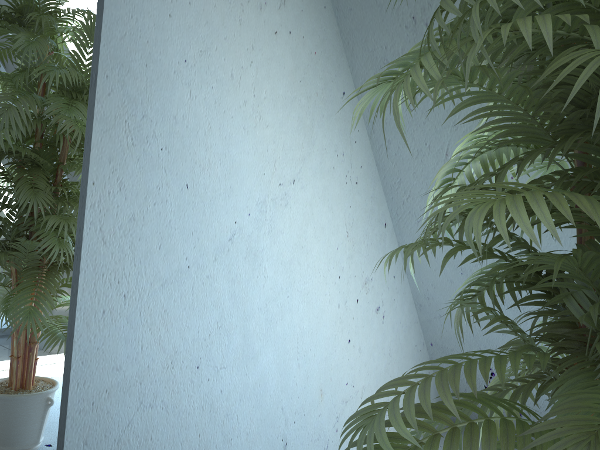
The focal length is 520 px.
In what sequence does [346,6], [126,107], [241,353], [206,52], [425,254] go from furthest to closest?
[346,6] → [241,353] → [206,52] → [126,107] → [425,254]

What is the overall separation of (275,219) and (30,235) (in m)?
0.78

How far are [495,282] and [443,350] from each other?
70.0 inches

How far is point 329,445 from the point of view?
203cm

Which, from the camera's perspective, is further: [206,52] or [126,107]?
[206,52]

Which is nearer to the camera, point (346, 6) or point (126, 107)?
point (126, 107)

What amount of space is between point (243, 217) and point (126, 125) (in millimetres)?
469

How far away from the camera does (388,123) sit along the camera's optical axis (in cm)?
206

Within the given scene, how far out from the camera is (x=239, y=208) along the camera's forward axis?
1.60 meters

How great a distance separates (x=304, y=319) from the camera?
187cm

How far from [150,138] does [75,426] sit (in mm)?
720

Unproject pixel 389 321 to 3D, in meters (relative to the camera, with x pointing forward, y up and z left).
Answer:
(2.36, -0.44, -0.41)

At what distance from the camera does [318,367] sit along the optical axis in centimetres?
195

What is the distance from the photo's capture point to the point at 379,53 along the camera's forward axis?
1.91 meters

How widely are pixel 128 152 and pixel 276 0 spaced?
76 centimetres

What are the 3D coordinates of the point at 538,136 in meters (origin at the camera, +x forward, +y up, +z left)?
(0.91, 0.15, -0.42)

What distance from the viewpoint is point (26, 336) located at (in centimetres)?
114

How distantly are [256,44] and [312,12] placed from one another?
0.33 metres

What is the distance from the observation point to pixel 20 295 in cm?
112

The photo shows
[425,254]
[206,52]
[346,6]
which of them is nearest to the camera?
[425,254]

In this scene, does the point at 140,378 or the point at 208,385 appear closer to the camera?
the point at 140,378

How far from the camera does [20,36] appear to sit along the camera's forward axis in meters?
1.10

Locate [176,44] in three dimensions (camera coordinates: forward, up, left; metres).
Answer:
(1.39, 0.48, 0.33)
